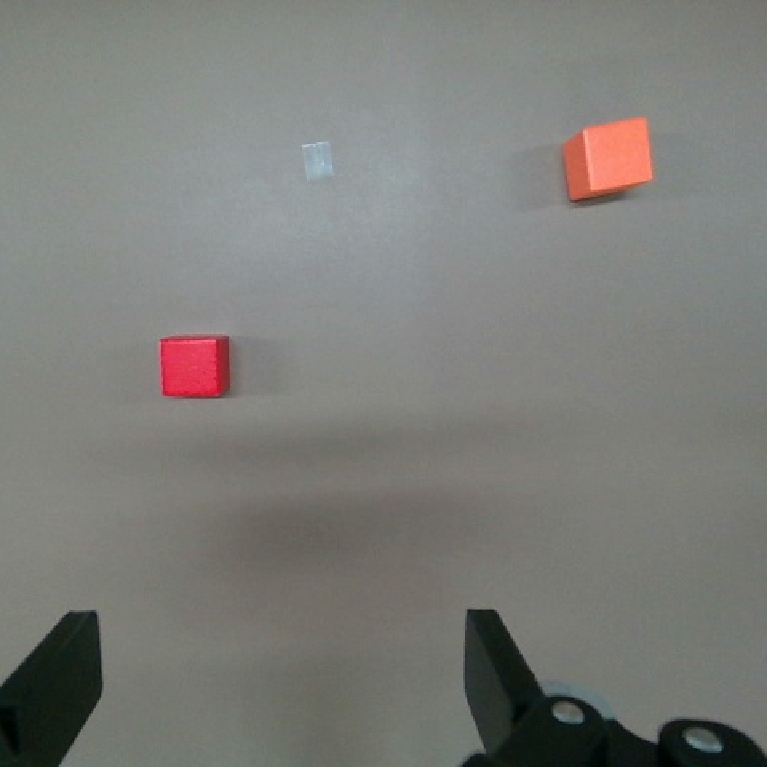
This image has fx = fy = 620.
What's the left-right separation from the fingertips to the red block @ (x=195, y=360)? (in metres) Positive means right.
-0.097
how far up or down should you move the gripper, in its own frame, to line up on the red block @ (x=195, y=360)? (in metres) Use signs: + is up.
0.056
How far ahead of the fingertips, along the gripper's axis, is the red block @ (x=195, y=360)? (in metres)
0.360
